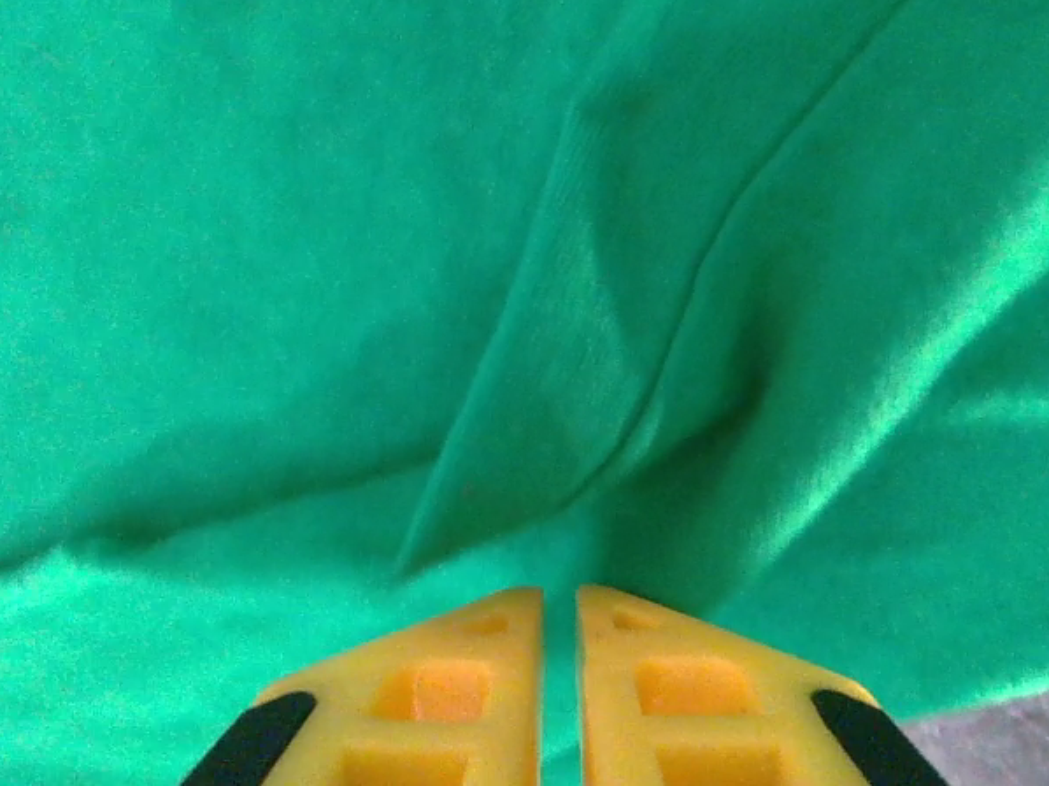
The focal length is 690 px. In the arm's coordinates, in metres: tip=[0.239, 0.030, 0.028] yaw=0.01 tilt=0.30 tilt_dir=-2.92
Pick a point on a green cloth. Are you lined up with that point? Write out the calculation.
Green cloth: pixel (534, 385)
Where the gripper would land: (579, 567)
Offset right in the image ≈ -0.007 m
Offset up in the image ≈ 0.030 m
Image right, in the arm's axes = (cos(yaw), sin(yaw)) = (cos(0.01), sin(0.01)) = (1.000, 0.010)
Image up, in the arm's axes = (-sin(yaw), cos(yaw)) = (-0.010, 1.000)
Move = offset right × image right + offset up × image up = -0.007 × (1.000, 0.010) + 0.030 × (-0.010, 1.000) = (-0.007, 0.030) m
Goal = tip + move = (0.239, 0.030) + (-0.007, 0.030) = (0.232, 0.060) m
Length of the move = √((-0.007)² + 0.030²) = 0.031 m
Lined up (within 0.02 m)? 0.031 ≥ 0.02, so no
